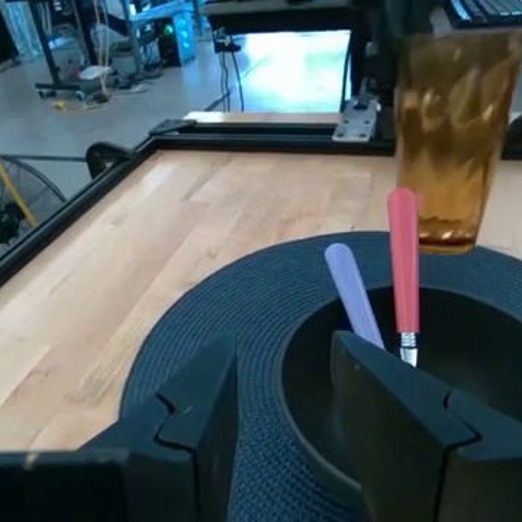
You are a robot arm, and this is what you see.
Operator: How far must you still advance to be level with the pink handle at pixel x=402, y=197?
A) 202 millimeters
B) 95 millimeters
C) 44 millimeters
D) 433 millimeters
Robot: A
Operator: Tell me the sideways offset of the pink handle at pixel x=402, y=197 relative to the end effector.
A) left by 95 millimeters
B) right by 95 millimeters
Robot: B
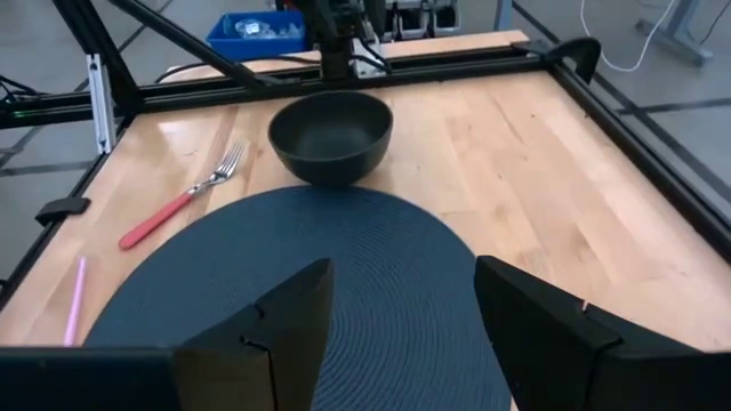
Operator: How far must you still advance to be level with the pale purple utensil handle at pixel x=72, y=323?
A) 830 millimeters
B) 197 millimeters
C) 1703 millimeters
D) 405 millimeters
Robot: B
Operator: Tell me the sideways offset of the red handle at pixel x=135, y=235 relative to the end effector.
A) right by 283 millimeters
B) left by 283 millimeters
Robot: B
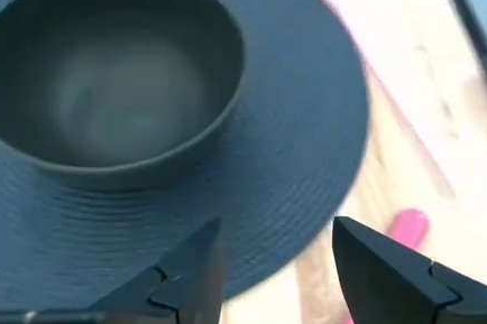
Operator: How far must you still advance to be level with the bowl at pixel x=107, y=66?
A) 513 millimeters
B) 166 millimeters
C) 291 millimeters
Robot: B
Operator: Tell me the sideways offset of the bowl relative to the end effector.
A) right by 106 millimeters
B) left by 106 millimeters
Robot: B
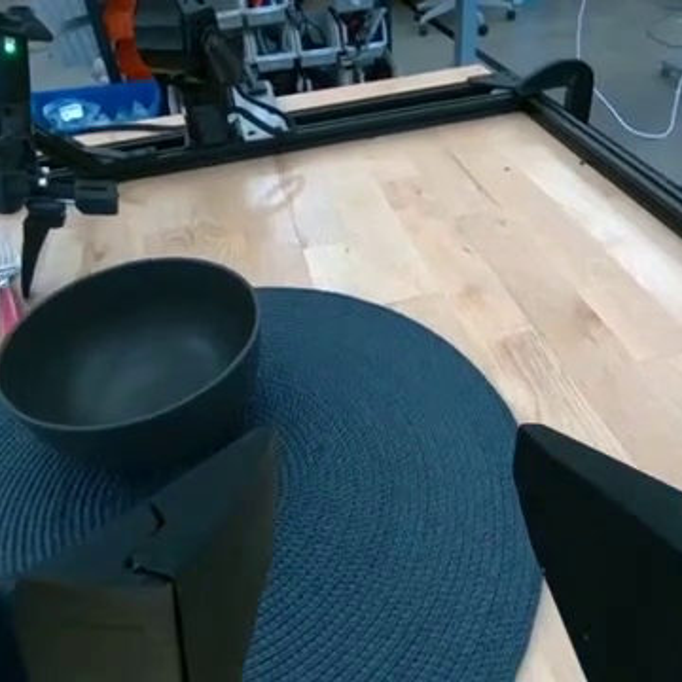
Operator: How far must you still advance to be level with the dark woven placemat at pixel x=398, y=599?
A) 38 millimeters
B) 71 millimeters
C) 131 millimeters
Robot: C
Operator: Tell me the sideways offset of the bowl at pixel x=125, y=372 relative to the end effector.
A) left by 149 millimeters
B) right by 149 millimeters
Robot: A
